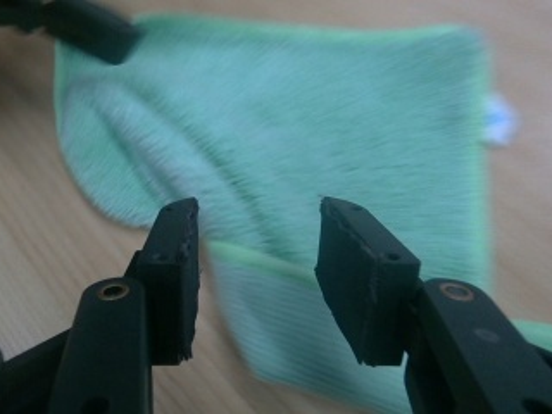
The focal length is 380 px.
[request] If an object at the centre and the small white tag at (x=497, y=119) were listed from right to left, would the small white tag at (x=497, y=119) be listed before or after the centre object?
[reply] Before
[request] Which half of a mirrored copy of this photo contains the small white tag at (x=497, y=119), right or left?
[reply] Left
